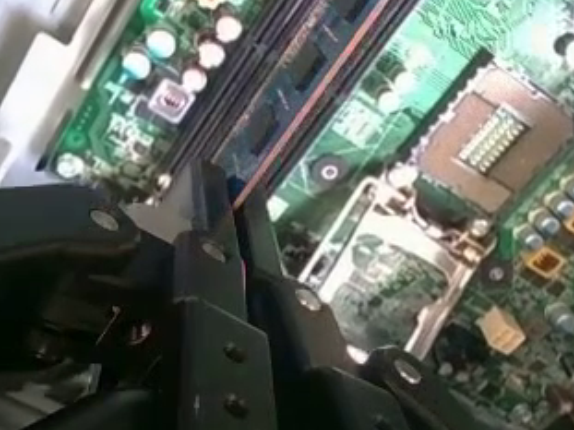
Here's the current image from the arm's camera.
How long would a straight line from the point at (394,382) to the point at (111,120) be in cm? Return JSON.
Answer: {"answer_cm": 14.6}
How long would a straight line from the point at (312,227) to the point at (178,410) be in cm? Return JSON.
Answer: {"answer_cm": 17.8}
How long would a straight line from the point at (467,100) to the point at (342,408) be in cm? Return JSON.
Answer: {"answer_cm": 16.2}
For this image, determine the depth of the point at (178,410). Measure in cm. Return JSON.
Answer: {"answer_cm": 7.7}
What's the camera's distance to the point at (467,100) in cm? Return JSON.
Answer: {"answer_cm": 23.5}
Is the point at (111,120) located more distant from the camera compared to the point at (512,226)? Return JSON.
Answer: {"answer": false}
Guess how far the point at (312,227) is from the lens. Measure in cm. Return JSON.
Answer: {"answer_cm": 25.3}
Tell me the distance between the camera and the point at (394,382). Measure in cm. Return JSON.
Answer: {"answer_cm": 11.3}
